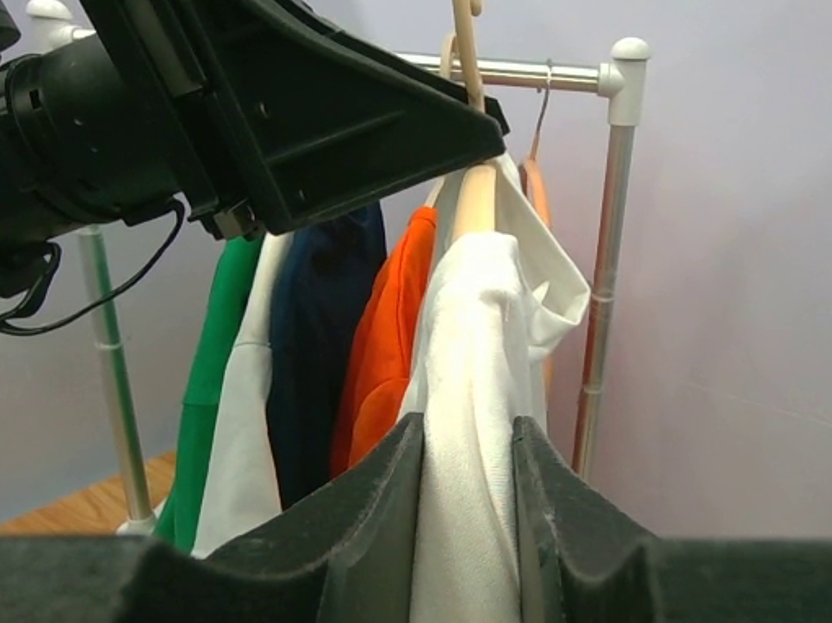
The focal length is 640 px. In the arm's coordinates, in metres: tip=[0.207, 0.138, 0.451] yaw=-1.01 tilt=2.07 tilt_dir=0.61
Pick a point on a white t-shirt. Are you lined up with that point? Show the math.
White t-shirt: pixel (472, 336)
Where the gripper would land if lowered vertically: (470, 431)
Gap right in the image ≈ -0.001 m
Gap up in the image ≈ 0.013 m
Image right, in the arm's axes = (cos(yaw), sin(yaw)) = (cos(-1.01), sin(-1.01)) = (0.532, -0.847)
Image up, in the arm's axes = (-sin(yaw), cos(yaw)) = (0.847, 0.532)
Move = gap right × image right + gap up × image up = -0.001 × (0.532, -0.847) + 0.013 × (0.847, 0.532) = (0.010, 0.008) m
New position = tip + move = (0.207, 0.138) + (0.010, 0.008) = (0.217, 0.146) m
Length of the move = √(0.010² + 0.008²) = 0.013 m
Lined up (within 0.02 m)? 0.013 < 0.02, so yes
